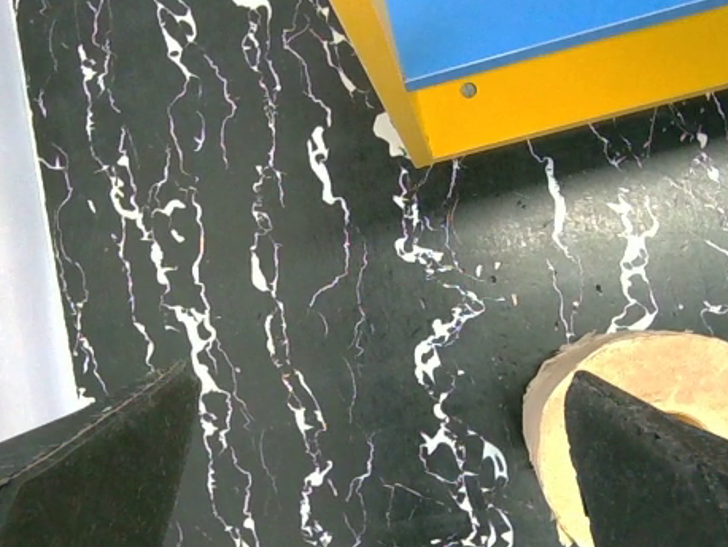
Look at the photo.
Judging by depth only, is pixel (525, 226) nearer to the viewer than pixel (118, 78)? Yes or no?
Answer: yes
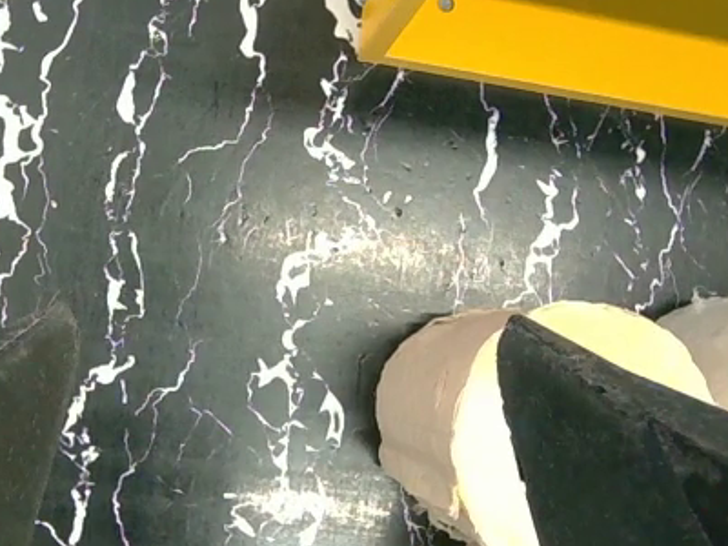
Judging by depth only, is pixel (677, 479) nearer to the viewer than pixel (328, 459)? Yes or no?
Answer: yes
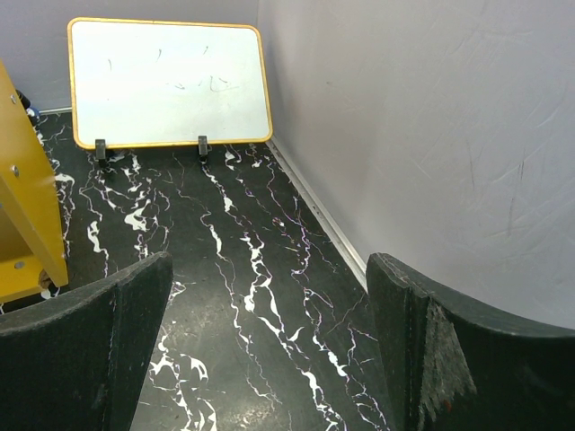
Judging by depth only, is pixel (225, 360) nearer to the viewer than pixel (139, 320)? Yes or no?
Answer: no
